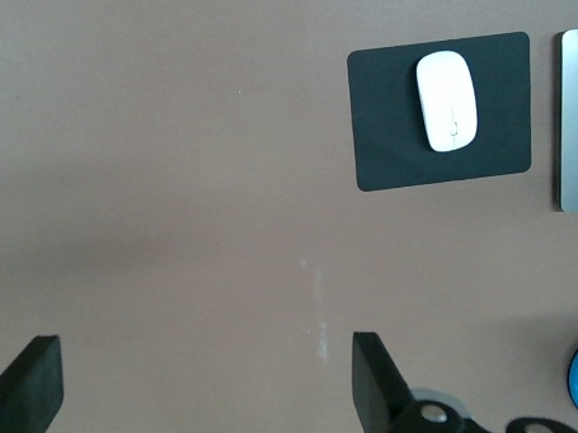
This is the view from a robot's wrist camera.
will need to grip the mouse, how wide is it 5.9 cm
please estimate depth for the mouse 53.7 cm
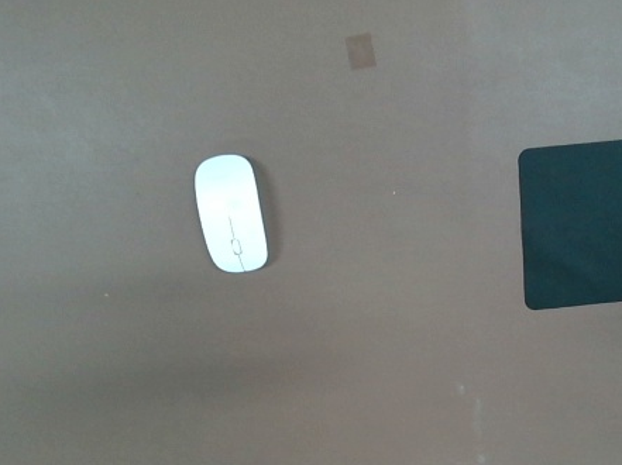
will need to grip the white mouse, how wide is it 6.0 cm
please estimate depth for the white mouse 53.0 cm
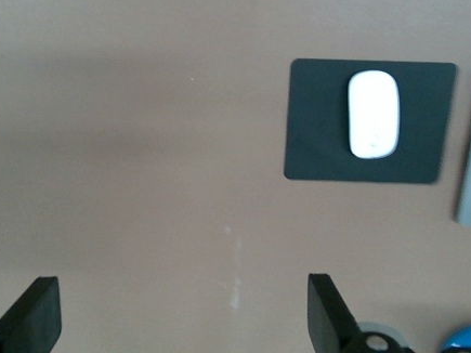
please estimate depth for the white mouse 51.5 cm
